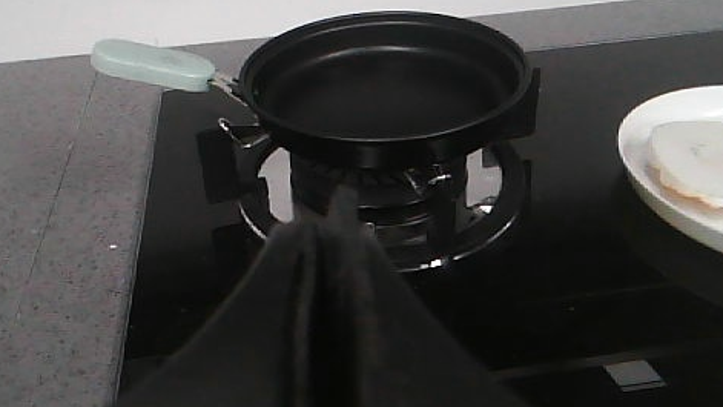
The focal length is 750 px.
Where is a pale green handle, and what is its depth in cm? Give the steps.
Pixel: (141, 63)
Opposite edges: (93, 53), (210, 76)
Span in the image = sqrt((210 - 93)^2 + (76 - 53)^2) = 119 px
Physical span ≈ 6.1 cm
Distance from the camera = focal length * physical span / span in the image = 750 * 6.1 / 119 = 38.4 cm
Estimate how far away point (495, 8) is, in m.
0.73
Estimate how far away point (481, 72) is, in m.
0.45
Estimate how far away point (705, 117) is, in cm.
49.7
